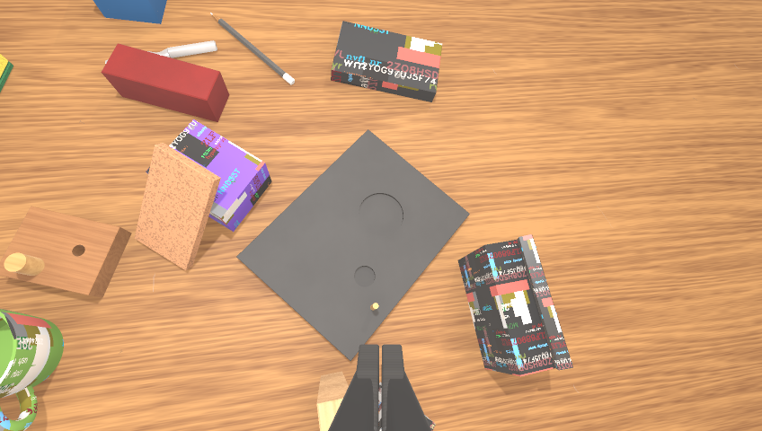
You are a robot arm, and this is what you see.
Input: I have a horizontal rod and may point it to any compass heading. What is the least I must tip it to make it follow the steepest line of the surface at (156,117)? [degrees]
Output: 0
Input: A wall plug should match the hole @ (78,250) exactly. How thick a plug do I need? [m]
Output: 0.010
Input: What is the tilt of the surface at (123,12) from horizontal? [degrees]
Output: 90
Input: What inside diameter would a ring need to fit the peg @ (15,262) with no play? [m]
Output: 0.015
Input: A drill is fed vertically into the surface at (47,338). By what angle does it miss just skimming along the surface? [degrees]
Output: 6
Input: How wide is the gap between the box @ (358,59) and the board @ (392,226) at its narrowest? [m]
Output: 0.059
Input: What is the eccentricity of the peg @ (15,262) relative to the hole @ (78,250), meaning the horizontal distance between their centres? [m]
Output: 0.035
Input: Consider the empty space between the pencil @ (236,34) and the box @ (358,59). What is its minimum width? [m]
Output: 0.041
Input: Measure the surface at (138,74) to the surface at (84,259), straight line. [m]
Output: 0.182
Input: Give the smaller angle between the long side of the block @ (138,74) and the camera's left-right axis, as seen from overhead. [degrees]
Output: 13
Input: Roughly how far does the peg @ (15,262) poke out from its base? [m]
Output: 0.021
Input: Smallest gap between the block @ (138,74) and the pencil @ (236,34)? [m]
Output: 0.057
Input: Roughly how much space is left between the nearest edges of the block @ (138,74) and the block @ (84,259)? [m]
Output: 0.137
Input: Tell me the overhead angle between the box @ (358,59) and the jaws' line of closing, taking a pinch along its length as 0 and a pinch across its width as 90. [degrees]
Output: 8
